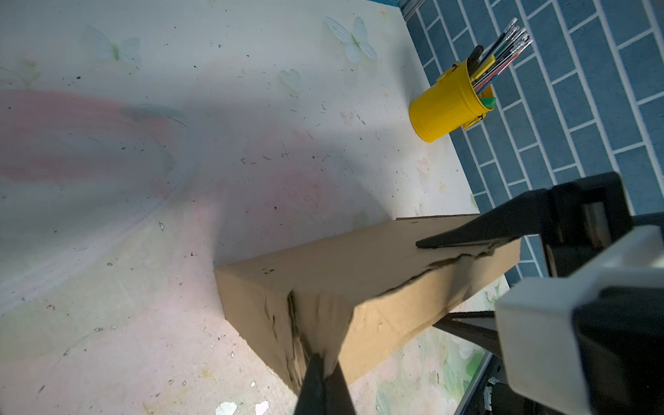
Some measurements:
Of the two, the spot at (128, 368) and the spot at (178, 163), which one is farther back?
a: the spot at (178, 163)
b: the spot at (128, 368)
a

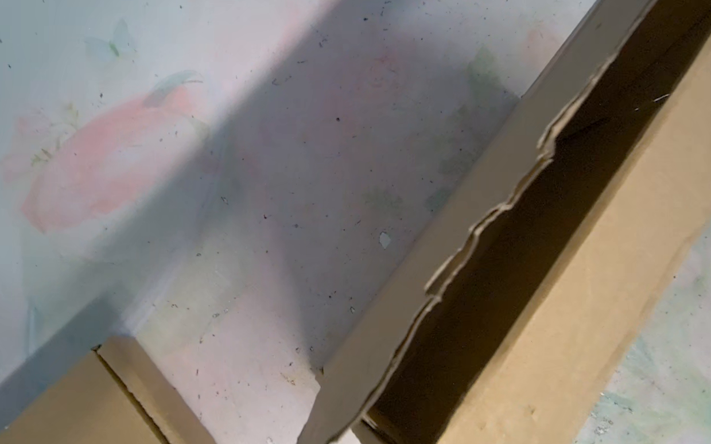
Of the two, the spot at (101, 427) and the spot at (680, 357), which one is farther back?
a: the spot at (101, 427)
b: the spot at (680, 357)
b

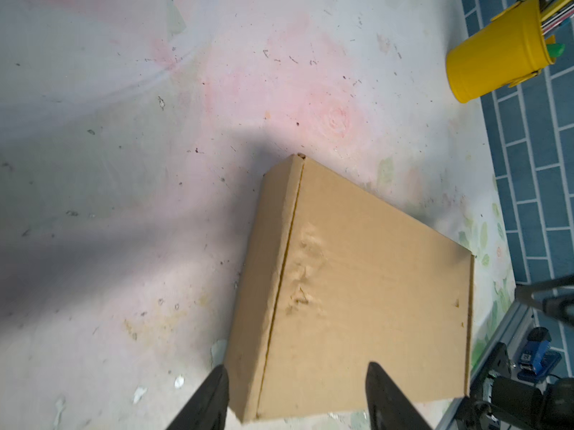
Of the two, the spot at (349, 59) and the spot at (391, 347), which one is farther back?
a: the spot at (349, 59)
b: the spot at (391, 347)
a

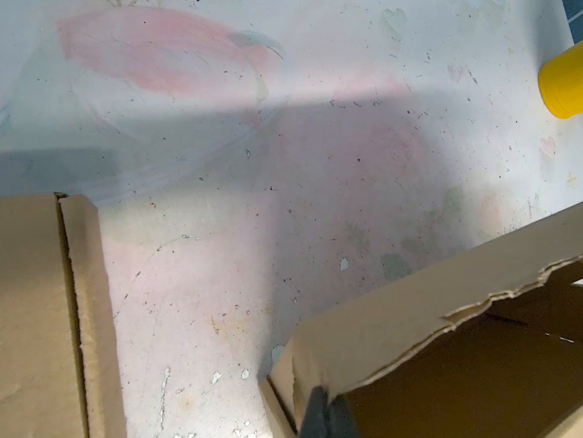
Of the two, the spot at (106, 58) and the spot at (82, 289), which one is farther back?
a: the spot at (106, 58)
b: the spot at (82, 289)
a

